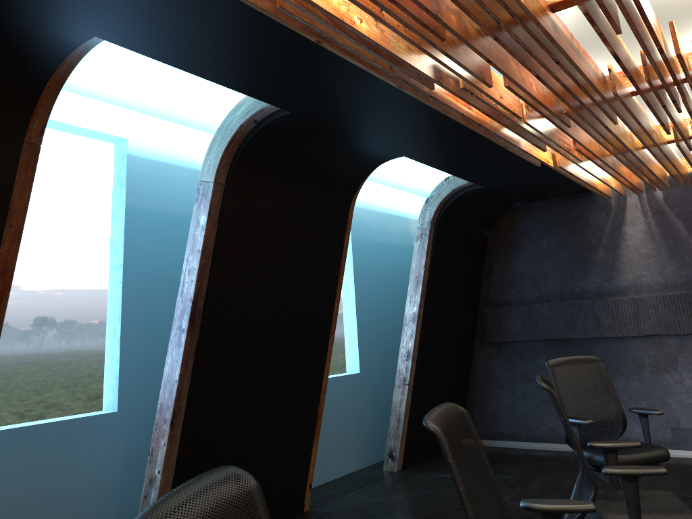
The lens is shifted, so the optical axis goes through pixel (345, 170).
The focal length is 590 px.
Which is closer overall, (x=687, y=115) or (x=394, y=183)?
(x=687, y=115)

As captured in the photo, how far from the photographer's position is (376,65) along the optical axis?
10.6ft

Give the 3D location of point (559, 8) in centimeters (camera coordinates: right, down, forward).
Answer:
(111, -84, 307)

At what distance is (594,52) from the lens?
4709mm

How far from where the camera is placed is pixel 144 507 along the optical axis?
4.12m

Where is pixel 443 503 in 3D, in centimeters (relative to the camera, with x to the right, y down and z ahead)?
(87, 298, 530)

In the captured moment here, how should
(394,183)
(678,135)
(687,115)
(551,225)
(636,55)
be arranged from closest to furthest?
(636,55)
(678,135)
(687,115)
(551,225)
(394,183)

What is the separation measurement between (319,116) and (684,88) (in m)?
2.54

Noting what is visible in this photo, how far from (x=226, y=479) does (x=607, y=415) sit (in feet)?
13.9

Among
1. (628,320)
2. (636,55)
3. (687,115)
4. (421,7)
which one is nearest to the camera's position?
(421,7)

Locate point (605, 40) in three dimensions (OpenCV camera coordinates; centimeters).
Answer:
(134, -67, 305)

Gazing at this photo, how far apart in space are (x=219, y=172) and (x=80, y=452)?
7.44 ft

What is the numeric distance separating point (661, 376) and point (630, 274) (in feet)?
3.81

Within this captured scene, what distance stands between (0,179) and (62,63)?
69 centimetres

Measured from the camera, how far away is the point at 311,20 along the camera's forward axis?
109 inches

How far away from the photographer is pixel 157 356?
4985 mm

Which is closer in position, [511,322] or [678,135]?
[678,135]

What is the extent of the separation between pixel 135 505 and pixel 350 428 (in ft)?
9.40

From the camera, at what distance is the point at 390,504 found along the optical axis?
5386 millimetres

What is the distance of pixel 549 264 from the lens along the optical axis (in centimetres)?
766

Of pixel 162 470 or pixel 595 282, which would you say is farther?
pixel 595 282

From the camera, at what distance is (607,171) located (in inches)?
232

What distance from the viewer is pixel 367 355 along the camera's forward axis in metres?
7.42
